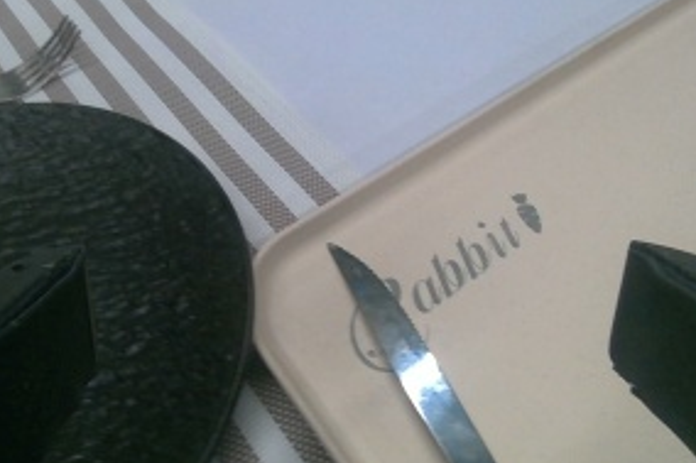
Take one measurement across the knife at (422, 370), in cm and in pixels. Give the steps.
Real size ≈ 1.5 cm
Edge pixels: (401, 384), (437, 362)
Apparent size = √((437 − 401)² + (384 − 362)²) = 42 px
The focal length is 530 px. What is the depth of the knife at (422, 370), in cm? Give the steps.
Distance = focal length × real size / apparent size = 530 × 1.5 / 42 = 18.9 cm
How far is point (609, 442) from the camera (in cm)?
17.5
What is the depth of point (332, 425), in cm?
17.9
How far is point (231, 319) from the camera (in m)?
0.183
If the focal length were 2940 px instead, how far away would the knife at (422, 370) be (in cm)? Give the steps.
Distance = focal length × real size / apparent size = 2940 × 1.5 / 42 = 105.0 cm
